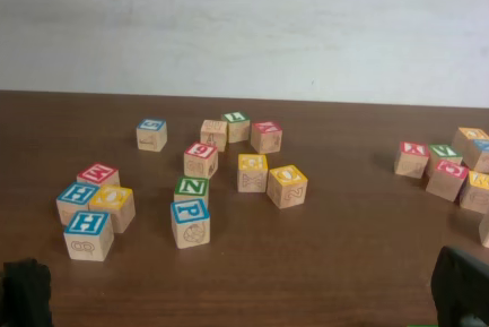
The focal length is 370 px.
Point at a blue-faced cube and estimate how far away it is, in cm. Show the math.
Position in the image: (87, 231)
Opposite edges: (64, 236), (113, 236)
Size in the image = 113 - 64 = 49 px
Actual size ~ 4.0 cm
Distance = focal length * actual size / size in the image = 370 * 4.0 / 49 = 30.2 cm
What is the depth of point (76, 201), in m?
0.330
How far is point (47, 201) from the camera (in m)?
0.376
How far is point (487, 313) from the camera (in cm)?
7.1
